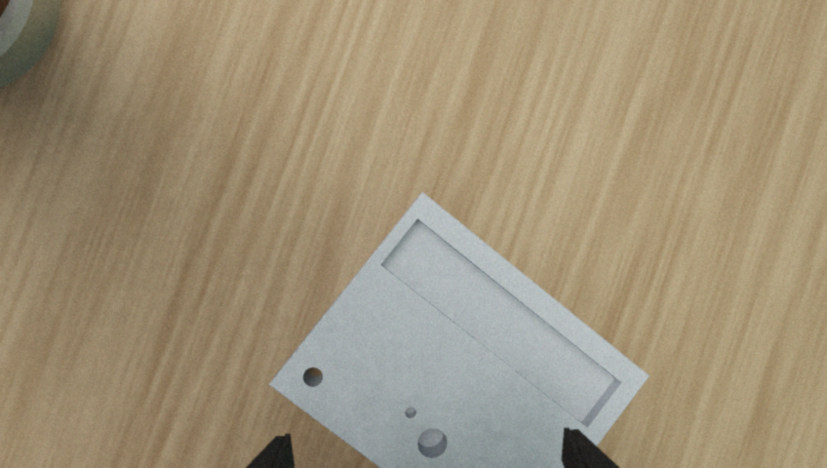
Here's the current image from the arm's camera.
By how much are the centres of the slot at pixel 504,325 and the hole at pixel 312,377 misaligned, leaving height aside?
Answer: 9.1cm.
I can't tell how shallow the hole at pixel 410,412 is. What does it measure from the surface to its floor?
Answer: 0.6cm.
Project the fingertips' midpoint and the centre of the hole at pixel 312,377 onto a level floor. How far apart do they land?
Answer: 4.3cm.
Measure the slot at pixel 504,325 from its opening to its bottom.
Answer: 0.7cm.
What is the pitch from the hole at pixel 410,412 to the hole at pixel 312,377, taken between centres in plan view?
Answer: 4.8cm.
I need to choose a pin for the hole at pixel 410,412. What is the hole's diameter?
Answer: 0.5cm.
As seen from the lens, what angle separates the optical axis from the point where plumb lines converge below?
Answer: 5 degrees.
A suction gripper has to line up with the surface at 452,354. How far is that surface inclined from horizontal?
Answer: 0 degrees.
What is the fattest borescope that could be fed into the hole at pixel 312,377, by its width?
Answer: 0.9cm.
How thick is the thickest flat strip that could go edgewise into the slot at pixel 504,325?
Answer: 2.7cm.
